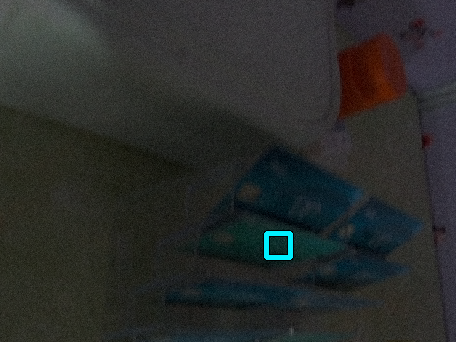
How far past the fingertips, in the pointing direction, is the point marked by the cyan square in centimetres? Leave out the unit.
10.4
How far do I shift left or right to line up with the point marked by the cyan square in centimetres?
right: 4.9
